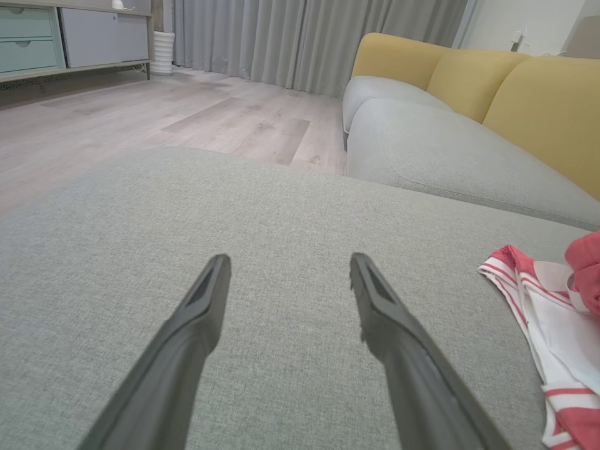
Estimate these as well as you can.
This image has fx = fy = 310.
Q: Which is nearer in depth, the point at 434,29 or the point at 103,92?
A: The point at 103,92.
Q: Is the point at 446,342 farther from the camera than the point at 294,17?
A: No.
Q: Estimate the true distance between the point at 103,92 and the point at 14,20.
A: 0.67 m.
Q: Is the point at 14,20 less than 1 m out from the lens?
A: No.
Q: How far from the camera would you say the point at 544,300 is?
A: 0.25 m.
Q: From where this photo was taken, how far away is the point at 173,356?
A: 0.07 m.
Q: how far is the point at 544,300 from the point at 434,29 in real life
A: 3.65 m.
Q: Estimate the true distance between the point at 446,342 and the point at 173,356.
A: 0.21 m.
